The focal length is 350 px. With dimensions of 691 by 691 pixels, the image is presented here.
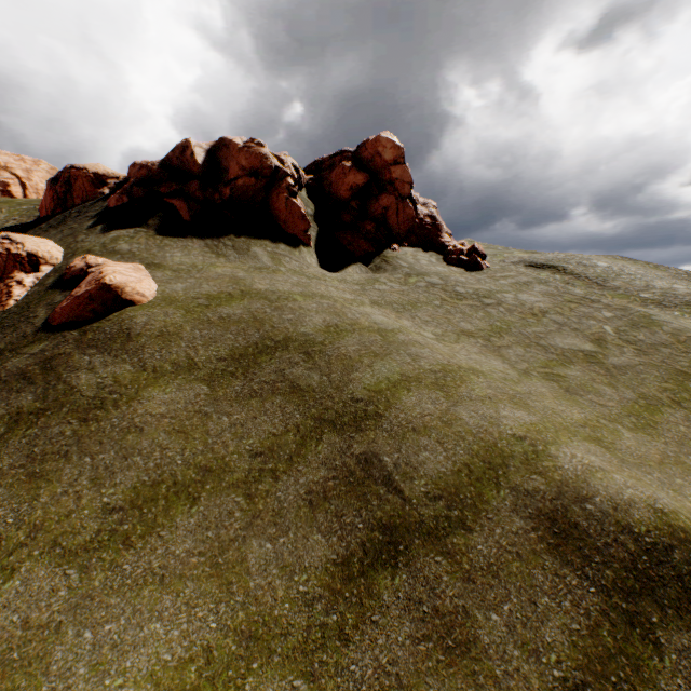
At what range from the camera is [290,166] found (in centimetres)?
2306

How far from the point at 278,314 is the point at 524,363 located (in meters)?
10.3

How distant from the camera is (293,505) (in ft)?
25.0

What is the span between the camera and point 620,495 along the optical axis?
7355 mm

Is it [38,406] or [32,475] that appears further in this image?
[38,406]

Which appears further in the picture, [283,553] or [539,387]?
[539,387]

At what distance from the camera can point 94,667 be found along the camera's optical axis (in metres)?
5.22

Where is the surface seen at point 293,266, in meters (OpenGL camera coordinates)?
(-2.79, 4.22, -18.39)

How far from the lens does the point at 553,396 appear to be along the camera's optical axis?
39.6ft

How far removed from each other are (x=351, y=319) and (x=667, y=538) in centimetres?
1019

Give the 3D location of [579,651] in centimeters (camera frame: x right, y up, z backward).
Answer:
(382, -500, -564)

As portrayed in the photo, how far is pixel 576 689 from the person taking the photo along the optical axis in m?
5.33

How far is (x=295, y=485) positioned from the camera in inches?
314

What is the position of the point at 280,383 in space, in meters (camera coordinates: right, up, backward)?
(-1.93, -1.13, -10.20)

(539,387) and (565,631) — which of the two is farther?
(539,387)

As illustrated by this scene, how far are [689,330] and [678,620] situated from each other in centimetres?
1717

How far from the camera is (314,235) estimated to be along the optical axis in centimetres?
2200

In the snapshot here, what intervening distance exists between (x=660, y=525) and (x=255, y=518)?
8177mm

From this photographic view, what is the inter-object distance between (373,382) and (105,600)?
739cm

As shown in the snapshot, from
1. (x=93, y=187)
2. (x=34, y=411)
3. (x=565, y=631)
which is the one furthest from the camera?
(x=93, y=187)

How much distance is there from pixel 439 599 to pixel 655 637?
11.4 ft

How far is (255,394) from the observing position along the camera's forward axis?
32.3ft

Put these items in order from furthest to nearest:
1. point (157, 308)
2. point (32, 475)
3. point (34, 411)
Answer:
point (157, 308) → point (34, 411) → point (32, 475)
